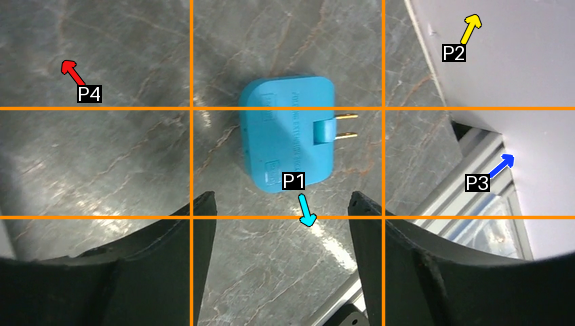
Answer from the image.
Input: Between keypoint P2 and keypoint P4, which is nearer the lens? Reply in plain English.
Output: Keypoint P4 is in front.
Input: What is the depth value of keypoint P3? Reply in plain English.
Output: Estimated at 0.290 meters.
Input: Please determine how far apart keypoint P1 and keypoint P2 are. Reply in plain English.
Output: About 0.186 meters, straight-line.
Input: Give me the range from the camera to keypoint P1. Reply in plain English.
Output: It's about 0.215 meters away.
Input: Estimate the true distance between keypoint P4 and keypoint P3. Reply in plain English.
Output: I get 0.361 meters.
